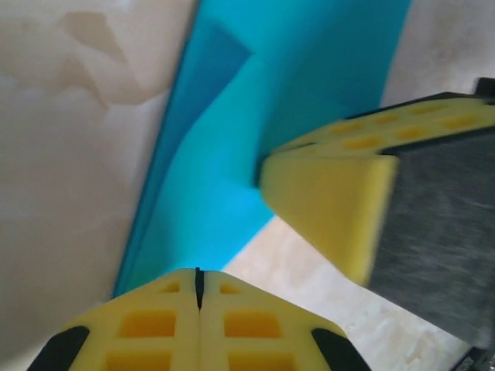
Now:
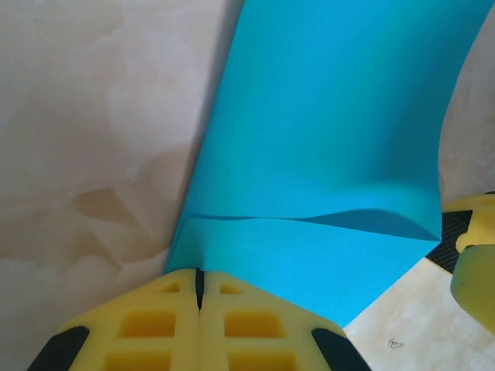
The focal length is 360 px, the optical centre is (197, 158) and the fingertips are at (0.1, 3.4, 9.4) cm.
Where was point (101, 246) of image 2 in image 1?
[89, 78]
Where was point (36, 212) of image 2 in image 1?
[24, 22]
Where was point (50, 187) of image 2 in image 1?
out of view
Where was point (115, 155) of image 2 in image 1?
out of view
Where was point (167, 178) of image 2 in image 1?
[159, 18]
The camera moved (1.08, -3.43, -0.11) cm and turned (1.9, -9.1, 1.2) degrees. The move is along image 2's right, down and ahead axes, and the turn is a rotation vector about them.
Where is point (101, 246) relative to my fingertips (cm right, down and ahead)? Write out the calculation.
Match in image 1: (89, 78)
Lens distortion: small
Corrected for the turn = (89, 78) rotated by (-1.9, 9.1, -1.2) degrees = (148, 95)
Disparity in y = 95 - 246 = -151 px
Pixels from centre = 95 - 158 = -63 px
Depth = (focal length × move down - pixels from centre × move ahead) / disparity = (360 × (-3.43) - (-63) × (-0.11)) / (-151) = (-1234.8 - 6.93) / (-151) = -1241.73 / (-151) = 8.2 cm
Right of the camera = (x - centre x) × depth / focal length = (101 - 197) × 8.2 / 360 = -2.2 cm
Down from the camera = (y - centre y) × depth / focal length = (246 - 158) × 8.2 / 360 = 2.0 cm
Offset = (right, down, depth) - fingertips = (-2.2, 2.0, 8.2) - (0.1, 3.4, 9.4) = (-2.3, -1.4, -1.2) cm
If I closed now, would that point be between the fingertips? maybe
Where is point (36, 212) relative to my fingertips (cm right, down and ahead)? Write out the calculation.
Match in image 1: (24, 22)
Lens distortion: small
Corrected for the turn = (24, 22) rotated by (-1.9, 9.1, -1.2) degrees = (89, 46)
Disparity in y = 46 - 212 = -166 px
Pixels from centre = 46 - 158 = -112 px
Depth = (focal length × move down - pixels from centre × move ahead) / disparity = (360 × (-3.43) - (-112) × (-0.11)) / (-166) = (-1234.8 - 12.32) / (-166) = -1247.12 / (-166) = 7.5 cm
Right of the camera = (x - centre x) × depth / focal length = (36 - 197) × 7.5 / 360 = -3.4 cm
Down from the camera = (y - centre y) × depth / focal length = (212 - 158) × 7.5 / 360 = 1.1 cm
Offset = (right, down, depth) - fingertips = (-3.4, 1.1, 7.5) - (0.1, 3.4, 9.4) = (-3.5, -2.3, -1.9) cm
If I closed now, would that point be between the fingertips? no
